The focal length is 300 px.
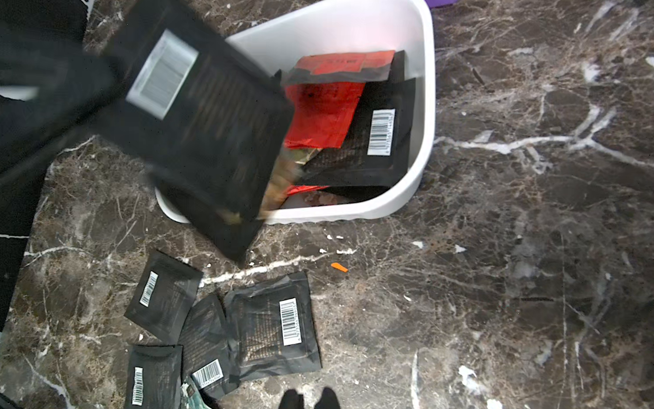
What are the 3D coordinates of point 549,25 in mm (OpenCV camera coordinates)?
(167, -124, 250)

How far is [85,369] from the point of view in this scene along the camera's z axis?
33.3 cm

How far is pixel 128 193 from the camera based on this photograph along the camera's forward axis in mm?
385

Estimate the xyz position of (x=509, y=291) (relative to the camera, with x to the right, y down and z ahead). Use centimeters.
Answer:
(12.4, 5.6, 21.1)

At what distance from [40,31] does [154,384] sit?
602 millimetres

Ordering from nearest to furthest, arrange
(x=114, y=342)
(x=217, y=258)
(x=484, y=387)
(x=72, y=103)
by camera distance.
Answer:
(x=72, y=103) < (x=484, y=387) < (x=217, y=258) < (x=114, y=342)

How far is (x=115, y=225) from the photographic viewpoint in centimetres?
38.0

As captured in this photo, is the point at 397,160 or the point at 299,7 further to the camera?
the point at 299,7

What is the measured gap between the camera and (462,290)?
22.0 centimetres

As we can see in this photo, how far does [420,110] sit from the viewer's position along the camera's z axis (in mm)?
229

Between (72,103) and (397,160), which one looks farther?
(397,160)

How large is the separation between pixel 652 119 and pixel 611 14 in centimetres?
7.9

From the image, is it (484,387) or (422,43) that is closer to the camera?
(484,387)

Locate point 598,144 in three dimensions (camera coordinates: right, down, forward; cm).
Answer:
(18.0, -3.6, 21.7)

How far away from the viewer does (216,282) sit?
297 mm

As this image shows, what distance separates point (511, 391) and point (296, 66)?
279 mm

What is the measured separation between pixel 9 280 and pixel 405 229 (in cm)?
64.7

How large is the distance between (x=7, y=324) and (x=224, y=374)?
1.434 ft

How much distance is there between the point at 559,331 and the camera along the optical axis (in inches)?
7.71

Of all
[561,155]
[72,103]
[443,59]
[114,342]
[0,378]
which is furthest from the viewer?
[0,378]

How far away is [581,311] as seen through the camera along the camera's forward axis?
19.5 centimetres

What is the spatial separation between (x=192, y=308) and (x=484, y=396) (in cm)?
26.5

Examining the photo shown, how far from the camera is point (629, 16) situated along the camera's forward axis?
23.3 cm
